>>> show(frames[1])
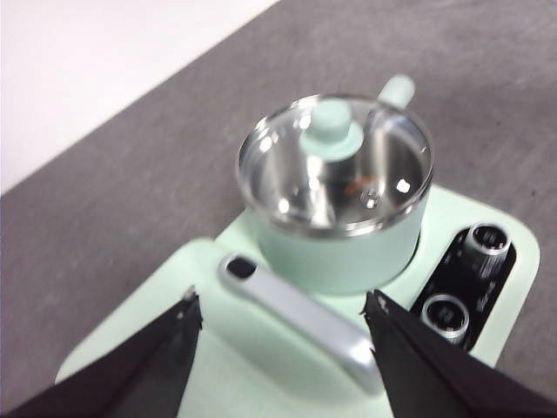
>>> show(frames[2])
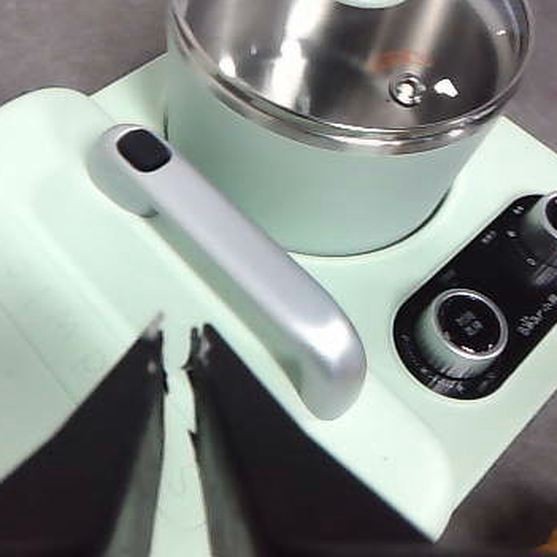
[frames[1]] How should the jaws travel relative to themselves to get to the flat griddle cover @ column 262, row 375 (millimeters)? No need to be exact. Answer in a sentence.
Move the gripper 15 millimetres left, 130 millimetres down and 100 millimetres forward.
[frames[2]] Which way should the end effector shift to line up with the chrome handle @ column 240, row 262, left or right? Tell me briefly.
Right!
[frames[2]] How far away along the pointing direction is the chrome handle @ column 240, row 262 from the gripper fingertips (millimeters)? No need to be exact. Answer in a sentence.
That'd be 119 millimetres.
